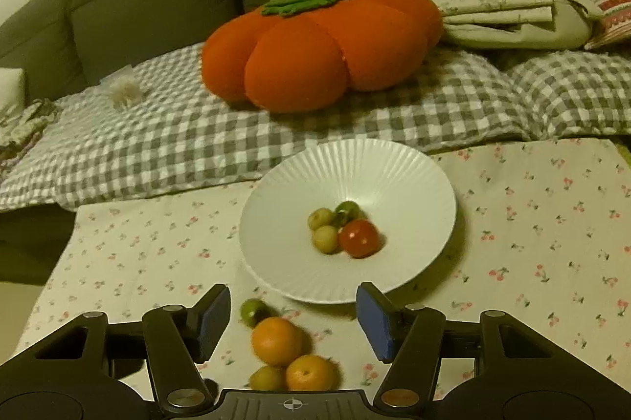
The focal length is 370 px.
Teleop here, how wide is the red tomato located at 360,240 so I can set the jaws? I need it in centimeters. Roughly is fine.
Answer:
4
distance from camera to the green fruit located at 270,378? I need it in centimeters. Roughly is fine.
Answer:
26
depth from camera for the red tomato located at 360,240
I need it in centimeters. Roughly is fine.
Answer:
32
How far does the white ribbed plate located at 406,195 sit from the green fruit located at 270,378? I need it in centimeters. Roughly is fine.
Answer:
22
